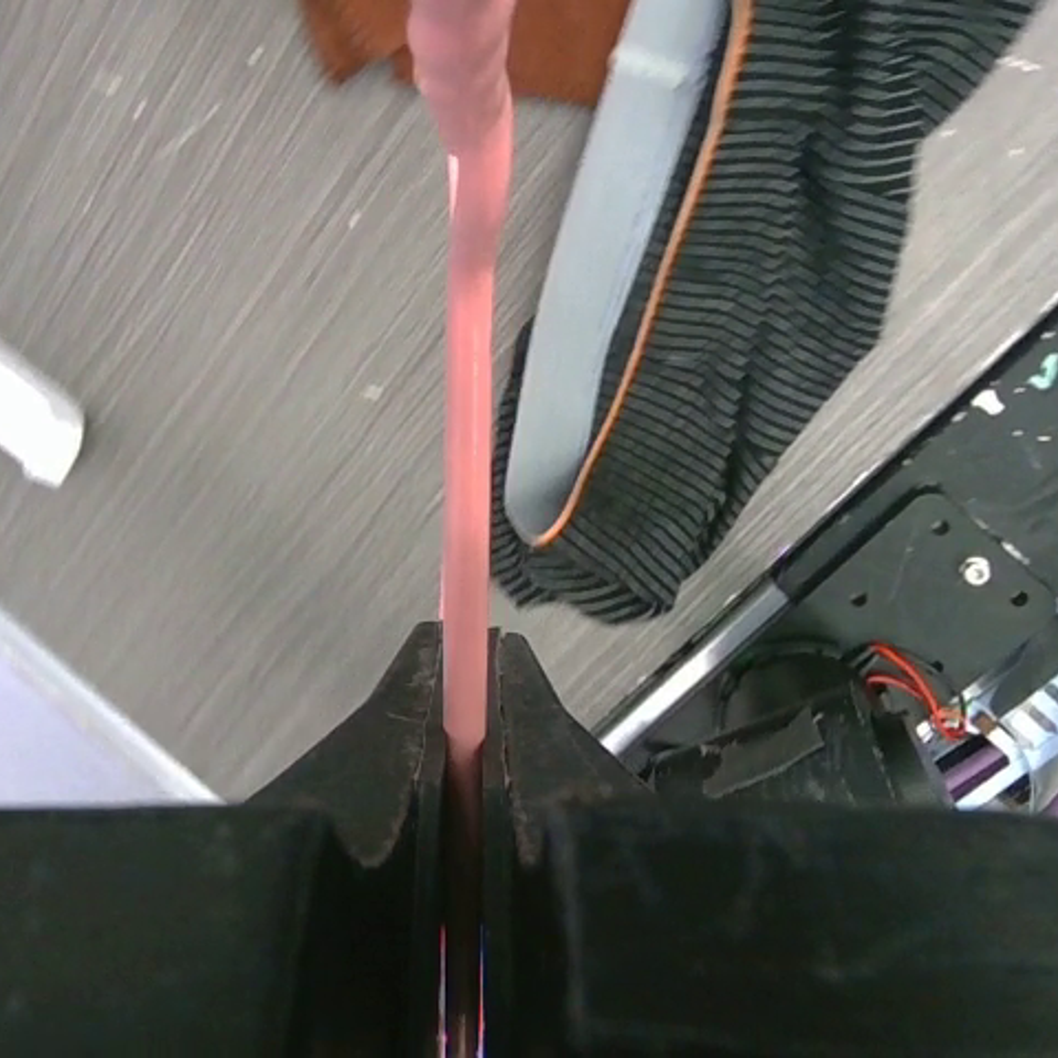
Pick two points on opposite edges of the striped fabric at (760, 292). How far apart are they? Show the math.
True span ≈ 8.9 cm
Opposite edges: (655, 226), (862, 357)
Span in the image = √((862 - 655)² + (357 - 226)²) = 245 px
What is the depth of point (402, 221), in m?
0.377
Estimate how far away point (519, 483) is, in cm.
36.3
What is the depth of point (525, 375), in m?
0.356
